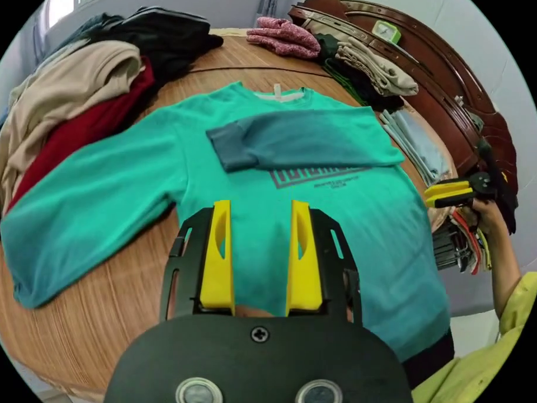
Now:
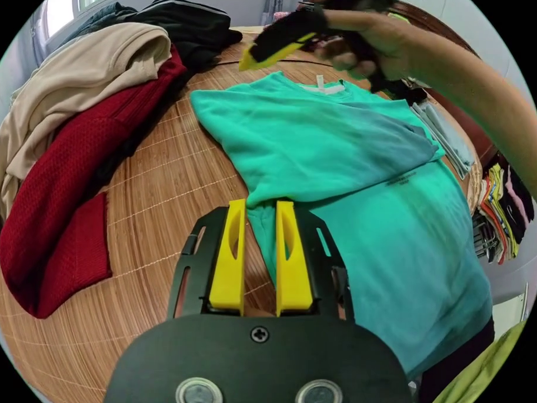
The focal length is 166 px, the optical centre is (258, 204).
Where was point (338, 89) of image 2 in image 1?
[295, 97]
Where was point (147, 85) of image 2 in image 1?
[120, 98]
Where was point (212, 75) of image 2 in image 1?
[181, 84]
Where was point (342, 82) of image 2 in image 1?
[303, 89]
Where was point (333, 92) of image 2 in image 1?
[288, 100]
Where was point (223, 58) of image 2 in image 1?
[196, 65]
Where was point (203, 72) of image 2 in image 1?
[174, 80]
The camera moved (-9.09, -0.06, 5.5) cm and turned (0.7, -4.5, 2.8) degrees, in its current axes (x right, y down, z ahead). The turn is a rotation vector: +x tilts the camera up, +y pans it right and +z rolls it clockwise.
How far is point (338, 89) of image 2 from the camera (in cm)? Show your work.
In image 1: (295, 97)
Lens distortion: too large to triangulate
Depth ≈ 35.7 cm
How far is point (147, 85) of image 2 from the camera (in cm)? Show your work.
In image 1: (120, 98)
Lens distortion: too large to triangulate
Depth ≈ 20.9 cm
